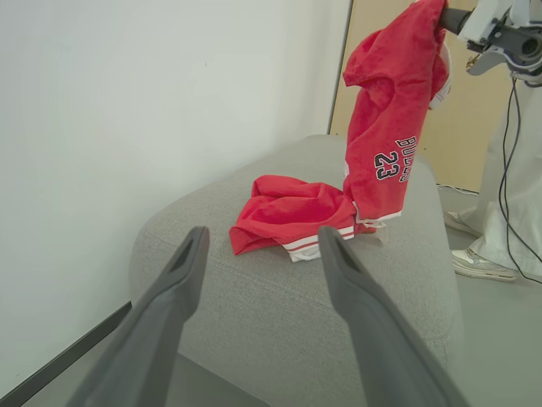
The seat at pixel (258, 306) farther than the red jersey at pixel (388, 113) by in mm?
78 millimeters

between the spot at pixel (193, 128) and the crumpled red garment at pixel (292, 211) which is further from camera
The spot at pixel (193, 128)

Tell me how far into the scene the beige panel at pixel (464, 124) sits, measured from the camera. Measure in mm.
1387 millimeters

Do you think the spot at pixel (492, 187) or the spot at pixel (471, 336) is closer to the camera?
The spot at pixel (471, 336)

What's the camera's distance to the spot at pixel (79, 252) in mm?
517 millimeters

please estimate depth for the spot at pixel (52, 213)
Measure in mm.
449 millimeters

